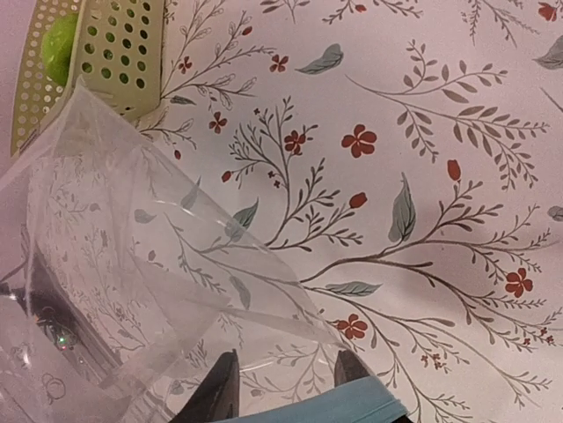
Which sits in front relative to the camera, the spot at (131, 197) or the spot at (220, 408)?
Answer:
the spot at (220, 408)
Which sits in front relative to the camera, the spot at (406, 220) or the spot at (259, 263)?
Answer:
the spot at (406, 220)
Report the depth value at the spot at (91, 48). (in centimetres)
Answer:
15.1 centimetres
What distance separates the spot at (244, 115) from the camera, in centimetres?
Answer:
17.4 centimetres
Is distance camera to the spot at (268, 268) smaller than 30 centimetres?
Answer:
yes
